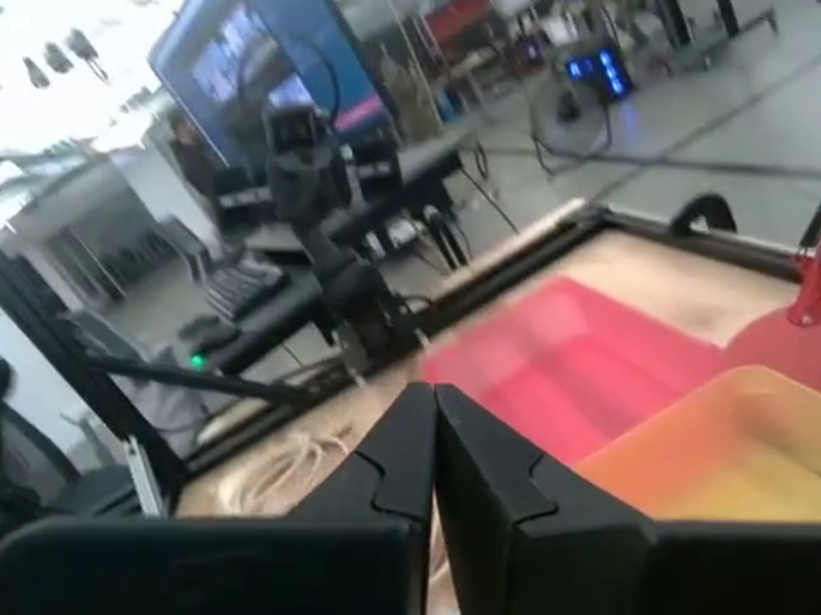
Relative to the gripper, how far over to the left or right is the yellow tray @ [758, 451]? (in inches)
right by 9.7 inches
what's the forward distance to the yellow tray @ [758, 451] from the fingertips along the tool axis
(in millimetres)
221 millimetres
